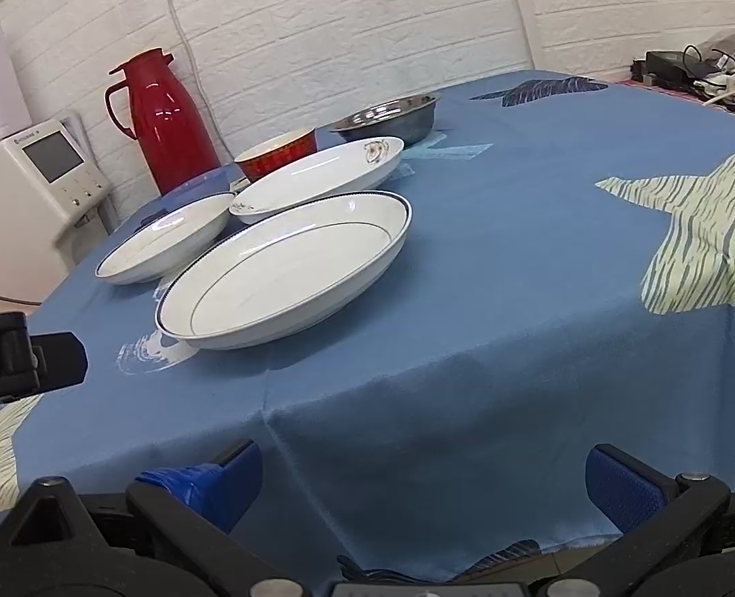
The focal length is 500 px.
Report the depth value at point x=86, y=340. Give it in cm.
About 41.5 centimetres

Distance from point x=395, y=492 to point x=457, y=141? Give it in cm.
About 41.2 centimetres

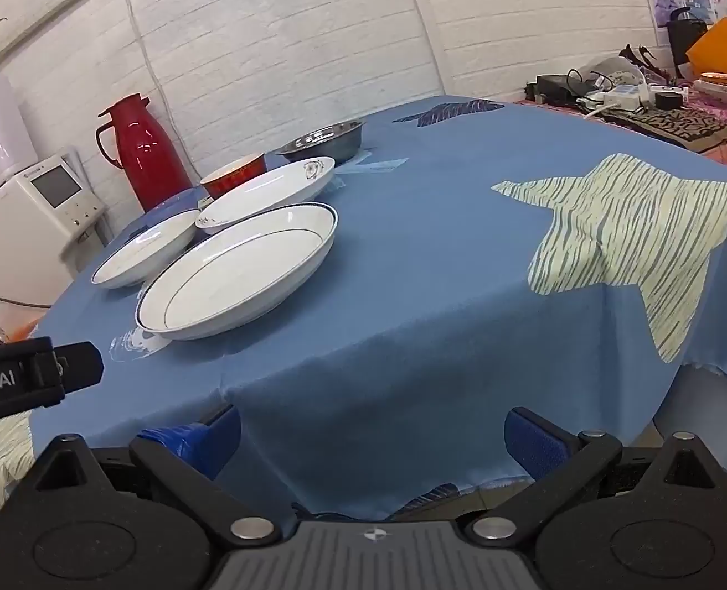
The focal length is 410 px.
Report the depth value at point x=84, y=166. Give it in cm.
About 89.4 centimetres

Distance from point x=429, y=271 to point x=77, y=247? Give it in cm.
About 96.6 centimetres

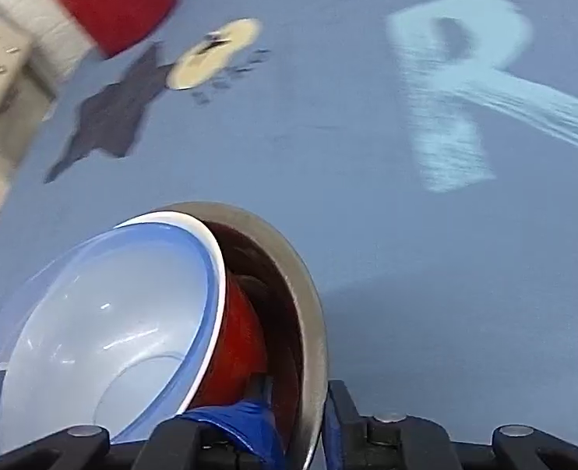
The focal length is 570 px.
Report the depth value at point x=510, y=273. Give it in cm.
About 25.5 centimetres

Distance from point x=413, y=436 to point x=502, y=289? Give it in cm.
About 18.0 centimetres

